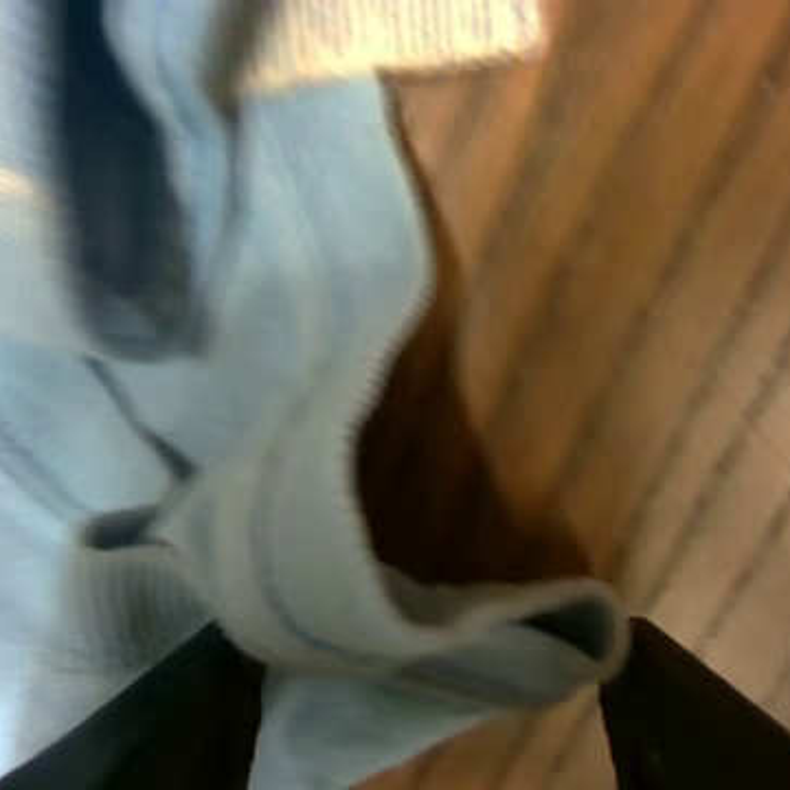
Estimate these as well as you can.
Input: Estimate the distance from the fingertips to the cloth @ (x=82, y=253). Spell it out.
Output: Seven centimetres
